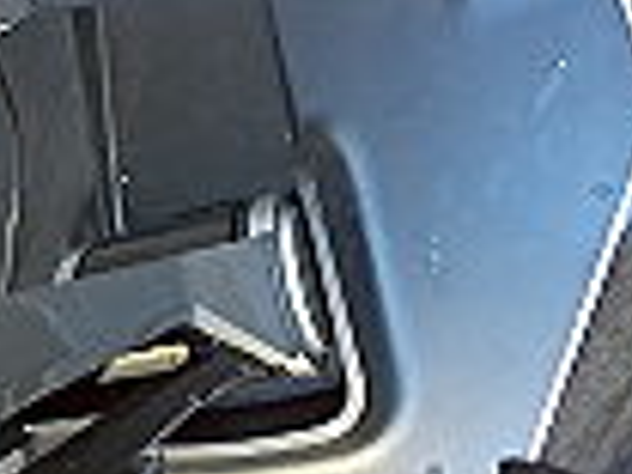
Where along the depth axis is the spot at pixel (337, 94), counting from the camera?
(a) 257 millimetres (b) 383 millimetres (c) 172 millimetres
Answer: (b) 383 millimetres
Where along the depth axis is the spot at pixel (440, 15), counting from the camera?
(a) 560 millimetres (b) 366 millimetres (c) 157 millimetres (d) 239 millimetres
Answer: (b) 366 millimetres
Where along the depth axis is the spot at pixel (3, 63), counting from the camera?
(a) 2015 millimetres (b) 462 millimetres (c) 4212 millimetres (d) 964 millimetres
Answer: (b) 462 millimetres
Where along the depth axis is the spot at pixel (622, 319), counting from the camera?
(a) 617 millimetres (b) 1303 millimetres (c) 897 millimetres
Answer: (a) 617 millimetres
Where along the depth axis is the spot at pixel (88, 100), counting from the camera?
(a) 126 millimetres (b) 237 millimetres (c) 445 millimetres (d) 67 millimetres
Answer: (c) 445 millimetres
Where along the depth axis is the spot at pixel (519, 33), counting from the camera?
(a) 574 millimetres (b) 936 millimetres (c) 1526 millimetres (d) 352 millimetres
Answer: (d) 352 millimetres
